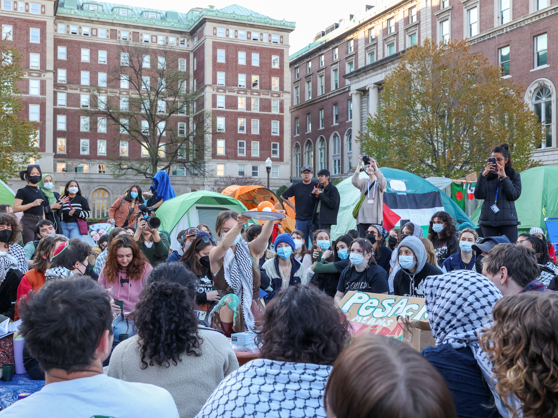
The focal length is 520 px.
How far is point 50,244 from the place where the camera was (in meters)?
5.94

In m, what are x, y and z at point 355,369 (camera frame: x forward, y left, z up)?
(1.25, -0.18, -0.39)

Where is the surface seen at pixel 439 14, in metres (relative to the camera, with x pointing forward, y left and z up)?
(40.62, -12.51, 15.16)

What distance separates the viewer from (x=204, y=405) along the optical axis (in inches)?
104

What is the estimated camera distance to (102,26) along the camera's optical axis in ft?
185

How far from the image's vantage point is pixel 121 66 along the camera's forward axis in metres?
49.3

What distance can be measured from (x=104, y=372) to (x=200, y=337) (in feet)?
2.42

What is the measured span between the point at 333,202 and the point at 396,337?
556cm

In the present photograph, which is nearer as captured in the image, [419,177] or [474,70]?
[419,177]

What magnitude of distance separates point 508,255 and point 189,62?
60016 mm

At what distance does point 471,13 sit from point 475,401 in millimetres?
40507

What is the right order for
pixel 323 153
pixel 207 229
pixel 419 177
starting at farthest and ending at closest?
pixel 323 153
pixel 419 177
pixel 207 229

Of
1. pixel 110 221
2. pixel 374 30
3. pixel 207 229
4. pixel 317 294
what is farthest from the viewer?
pixel 374 30

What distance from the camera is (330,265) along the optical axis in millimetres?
7216

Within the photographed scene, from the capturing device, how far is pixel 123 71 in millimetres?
49711

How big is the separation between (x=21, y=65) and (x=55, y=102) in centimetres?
593

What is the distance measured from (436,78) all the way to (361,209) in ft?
60.3

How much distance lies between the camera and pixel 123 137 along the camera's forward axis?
5389 centimetres

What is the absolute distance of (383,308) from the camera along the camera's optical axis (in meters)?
5.35

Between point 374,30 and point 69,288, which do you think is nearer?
point 69,288

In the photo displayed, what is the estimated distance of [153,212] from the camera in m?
9.81

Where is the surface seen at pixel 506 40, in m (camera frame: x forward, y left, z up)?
(34.64, -15.17, 11.28)

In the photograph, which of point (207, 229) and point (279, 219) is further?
point (207, 229)
